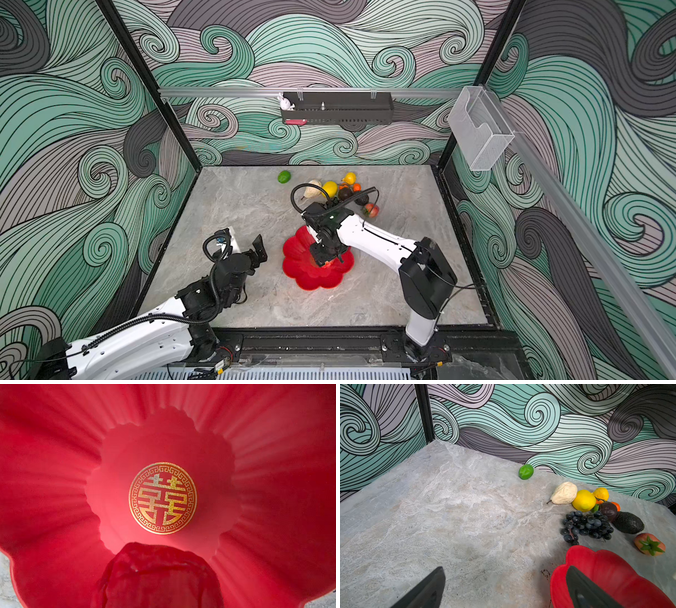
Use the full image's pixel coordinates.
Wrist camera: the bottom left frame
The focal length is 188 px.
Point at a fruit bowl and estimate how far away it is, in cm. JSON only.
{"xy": [40, 494], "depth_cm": 15.1}
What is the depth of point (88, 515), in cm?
17.4
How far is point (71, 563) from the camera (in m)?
0.166
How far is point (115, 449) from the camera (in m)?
0.162
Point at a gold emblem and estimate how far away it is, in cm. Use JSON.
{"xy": [162, 498], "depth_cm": 17.0}
